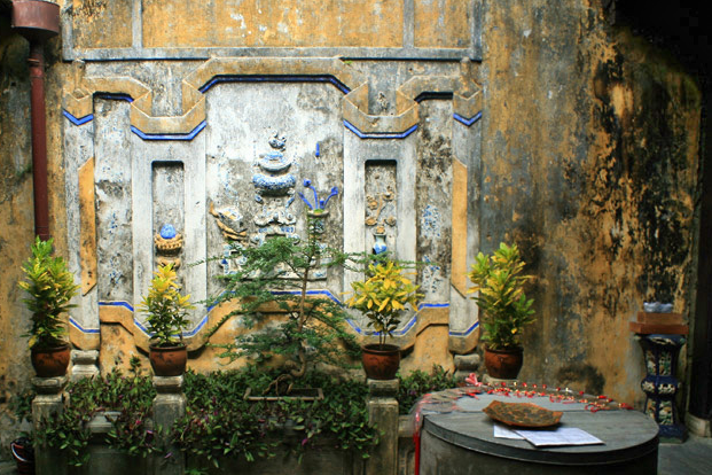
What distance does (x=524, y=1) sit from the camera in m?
5.66

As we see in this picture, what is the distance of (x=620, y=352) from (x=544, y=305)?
0.85 metres

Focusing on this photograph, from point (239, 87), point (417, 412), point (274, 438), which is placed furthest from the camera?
point (239, 87)

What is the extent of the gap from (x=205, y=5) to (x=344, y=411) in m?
3.80

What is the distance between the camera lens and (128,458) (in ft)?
14.1

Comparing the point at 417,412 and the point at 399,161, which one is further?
the point at 399,161

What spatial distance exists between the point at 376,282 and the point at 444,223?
1.23m

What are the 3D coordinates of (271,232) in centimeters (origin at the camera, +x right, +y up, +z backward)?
(-81, 5, -536)

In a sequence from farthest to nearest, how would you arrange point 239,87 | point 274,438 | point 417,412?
point 239,87
point 274,438
point 417,412

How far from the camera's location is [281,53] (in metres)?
5.31

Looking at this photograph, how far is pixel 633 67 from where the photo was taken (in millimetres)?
5781

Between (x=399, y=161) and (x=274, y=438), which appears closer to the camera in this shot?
(x=274, y=438)

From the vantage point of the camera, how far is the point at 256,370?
520 centimetres

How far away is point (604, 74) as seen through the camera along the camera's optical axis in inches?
226

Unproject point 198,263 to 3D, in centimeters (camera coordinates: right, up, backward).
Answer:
(-143, -23, -506)

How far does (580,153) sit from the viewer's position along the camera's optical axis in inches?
226

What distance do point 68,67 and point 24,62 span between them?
42cm

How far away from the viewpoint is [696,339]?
18.6 feet

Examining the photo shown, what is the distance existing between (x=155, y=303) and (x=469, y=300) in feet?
9.50

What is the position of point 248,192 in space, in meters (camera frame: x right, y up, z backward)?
(-1.03, 0.42, -5.33)

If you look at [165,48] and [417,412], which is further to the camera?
[165,48]

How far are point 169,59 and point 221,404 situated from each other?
3.13 metres

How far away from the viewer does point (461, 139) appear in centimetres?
559
